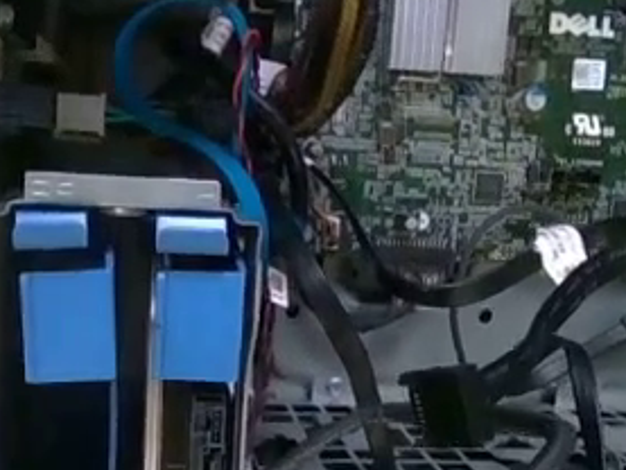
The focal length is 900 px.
> Estimate the extra distance from the camera to the motherboard at (586, 44) compared with the spot at pixel (349, 459). Report lengths in cm. A rough figure will do. Reply in plain English.
My estimate is 6 cm.
